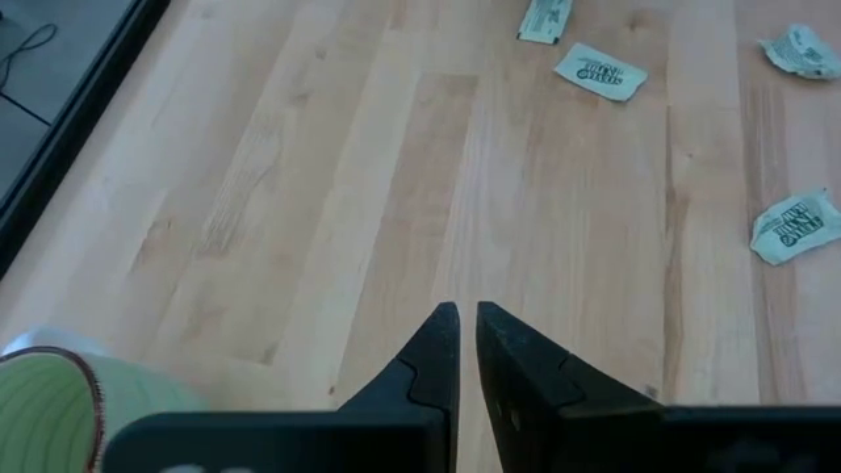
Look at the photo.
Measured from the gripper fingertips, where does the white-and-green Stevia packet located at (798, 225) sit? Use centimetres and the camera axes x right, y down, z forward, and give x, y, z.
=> (21.6, -2.9, 14.4)
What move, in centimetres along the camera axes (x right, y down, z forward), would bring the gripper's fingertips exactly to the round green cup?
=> (-19.8, 6.0, 10.4)
